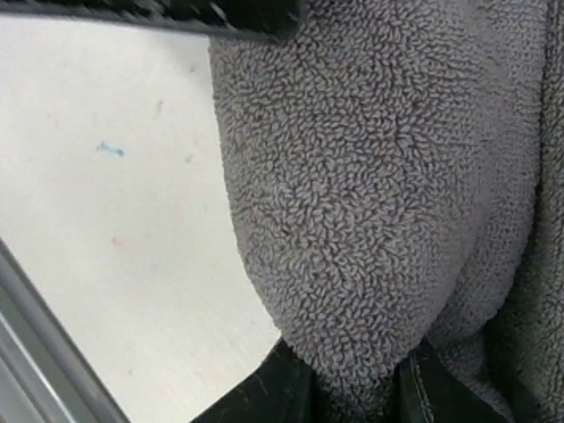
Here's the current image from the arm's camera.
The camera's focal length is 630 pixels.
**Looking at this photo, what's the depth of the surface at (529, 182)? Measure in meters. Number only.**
0.128

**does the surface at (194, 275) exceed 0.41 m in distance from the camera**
no

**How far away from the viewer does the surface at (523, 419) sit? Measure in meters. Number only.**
0.135

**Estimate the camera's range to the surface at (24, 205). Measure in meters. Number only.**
0.300

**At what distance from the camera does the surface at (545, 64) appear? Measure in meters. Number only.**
0.129

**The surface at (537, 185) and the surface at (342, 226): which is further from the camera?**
surface at (537, 185)

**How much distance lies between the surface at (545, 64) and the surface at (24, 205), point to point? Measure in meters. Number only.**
0.243

